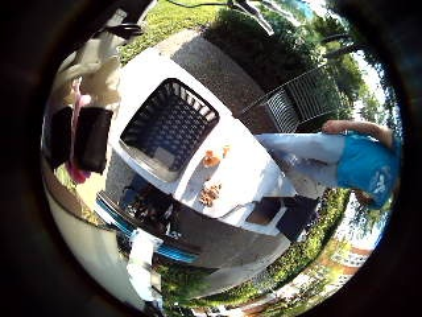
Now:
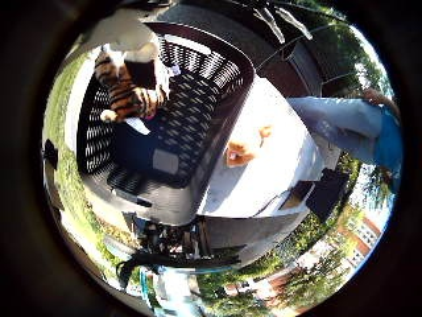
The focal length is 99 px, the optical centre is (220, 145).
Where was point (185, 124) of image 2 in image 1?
[184, 138]
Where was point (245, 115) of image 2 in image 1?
[220, 139]
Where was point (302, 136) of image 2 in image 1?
[265, 161]
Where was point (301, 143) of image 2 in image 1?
[264, 165]
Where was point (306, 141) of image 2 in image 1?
[269, 166]
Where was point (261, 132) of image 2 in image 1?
[224, 148]
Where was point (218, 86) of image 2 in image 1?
[207, 120]
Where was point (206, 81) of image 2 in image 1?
[201, 116]
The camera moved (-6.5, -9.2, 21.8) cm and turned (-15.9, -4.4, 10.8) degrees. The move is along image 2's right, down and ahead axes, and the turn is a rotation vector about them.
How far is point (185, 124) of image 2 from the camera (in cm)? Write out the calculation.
Match in image 1: (184, 138)
Lens distortion: small
Corrected for the turn = (184, 138) rotated by (15.9, 4.4, -10.8) degrees = (188, 116)
Parallax in y = 116 − 124 = -8 px, too small to triangulate
Depth ≈ 25.5 cm
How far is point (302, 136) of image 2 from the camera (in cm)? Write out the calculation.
Match in image 1: (265, 161)
Lens distortion: too large to triangulate
Depth ≈ 43.2 cm
